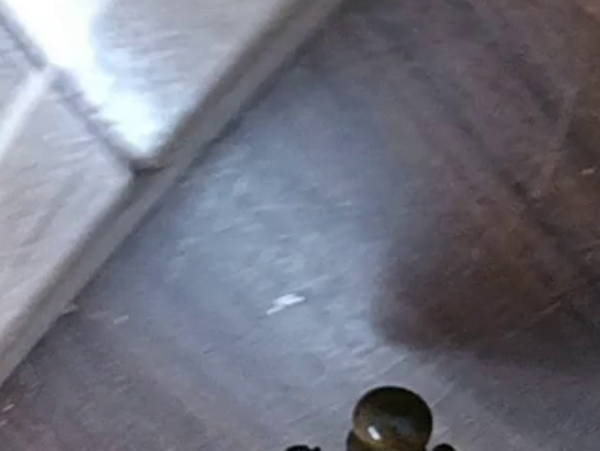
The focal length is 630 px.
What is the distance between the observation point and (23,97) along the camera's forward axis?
0.304 ft

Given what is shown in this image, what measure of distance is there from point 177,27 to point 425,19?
0.129 feet

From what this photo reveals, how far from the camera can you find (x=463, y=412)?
0.119 metres

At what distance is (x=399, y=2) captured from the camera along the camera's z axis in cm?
9.5

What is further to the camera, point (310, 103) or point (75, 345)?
point (75, 345)

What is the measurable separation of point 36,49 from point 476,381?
3.78 inches

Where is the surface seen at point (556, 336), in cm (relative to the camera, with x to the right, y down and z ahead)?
(4.5, 2.1, 10.7)

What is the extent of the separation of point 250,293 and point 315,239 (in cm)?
1.9

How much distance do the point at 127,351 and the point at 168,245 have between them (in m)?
0.032

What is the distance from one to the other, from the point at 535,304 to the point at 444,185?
0.090 ft

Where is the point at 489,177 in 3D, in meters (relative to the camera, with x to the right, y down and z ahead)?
(0.031, -0.007, 0.100)

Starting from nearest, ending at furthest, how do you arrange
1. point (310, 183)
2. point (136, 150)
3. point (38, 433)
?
point (136, 150)
point (310, 183)
point (38, 433)

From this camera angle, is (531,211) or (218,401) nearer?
(531,211)

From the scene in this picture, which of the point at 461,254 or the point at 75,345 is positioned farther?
the point at 75,345

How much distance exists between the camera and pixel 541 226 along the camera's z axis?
100mm

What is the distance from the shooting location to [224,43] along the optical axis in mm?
79

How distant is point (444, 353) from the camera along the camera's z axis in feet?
0.377

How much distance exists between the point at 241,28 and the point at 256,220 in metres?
0.046

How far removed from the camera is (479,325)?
0.363ft

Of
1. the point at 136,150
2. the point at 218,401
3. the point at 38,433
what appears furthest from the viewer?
the point at 38,433

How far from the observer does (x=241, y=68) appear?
0.082 metres

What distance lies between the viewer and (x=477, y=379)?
0.377ft

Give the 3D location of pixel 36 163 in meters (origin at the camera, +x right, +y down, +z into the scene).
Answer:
(-0.043, -0.009, 0.096)
